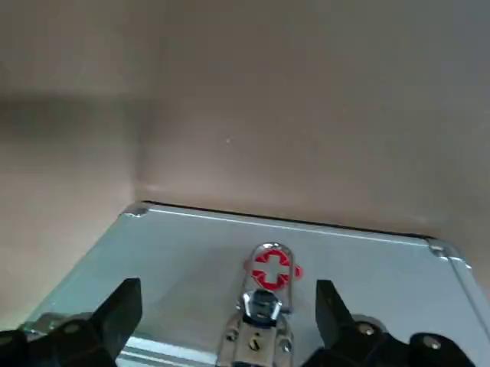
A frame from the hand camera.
[INFO] lateral move to align with the small metal latch @ (257, 339): 14 mm right
[INFO] the small metal latch @ (257, 339) depth estimate: 132 mm
